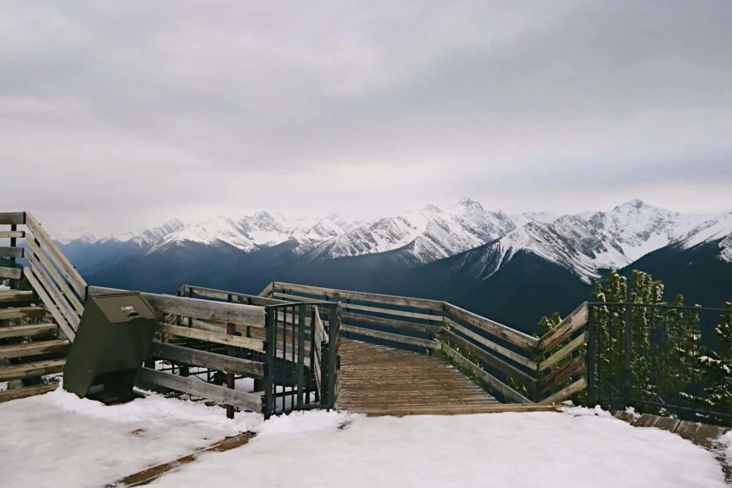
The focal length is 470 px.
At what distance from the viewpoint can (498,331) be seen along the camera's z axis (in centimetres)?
761

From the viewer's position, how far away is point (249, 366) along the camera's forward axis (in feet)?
18.7

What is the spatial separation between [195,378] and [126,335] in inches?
42.2

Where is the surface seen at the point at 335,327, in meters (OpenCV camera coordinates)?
(-0.41, 1.12, 6.25)

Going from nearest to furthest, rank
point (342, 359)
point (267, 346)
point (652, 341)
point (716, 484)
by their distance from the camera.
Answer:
point (716, 484), point (267, 346), point (342, 359), point (652, 341)

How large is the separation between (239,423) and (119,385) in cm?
198

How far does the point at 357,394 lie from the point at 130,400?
10.4 ft

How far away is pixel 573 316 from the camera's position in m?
6.46

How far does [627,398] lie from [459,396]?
8.00ft

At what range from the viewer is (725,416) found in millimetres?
5633

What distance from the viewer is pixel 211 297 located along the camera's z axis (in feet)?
44.0

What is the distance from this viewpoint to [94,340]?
605 centimetres

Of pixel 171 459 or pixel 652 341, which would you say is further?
pixel 652 341

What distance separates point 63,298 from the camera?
7.91 m

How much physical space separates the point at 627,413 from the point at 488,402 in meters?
1.96

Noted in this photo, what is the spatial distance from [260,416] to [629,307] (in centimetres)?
499

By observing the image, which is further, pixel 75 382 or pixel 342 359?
pixel 342 359

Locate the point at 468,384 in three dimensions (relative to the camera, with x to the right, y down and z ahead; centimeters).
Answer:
(185, 254, 841)

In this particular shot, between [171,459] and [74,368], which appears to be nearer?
[171,459]

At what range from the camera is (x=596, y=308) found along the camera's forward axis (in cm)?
625

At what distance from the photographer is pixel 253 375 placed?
5.76 metres

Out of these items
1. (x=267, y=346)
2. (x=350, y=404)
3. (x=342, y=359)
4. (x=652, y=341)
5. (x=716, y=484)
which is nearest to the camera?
(x=716, y=484)

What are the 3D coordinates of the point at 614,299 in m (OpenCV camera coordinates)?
(15.40, 3.45, 28.88)
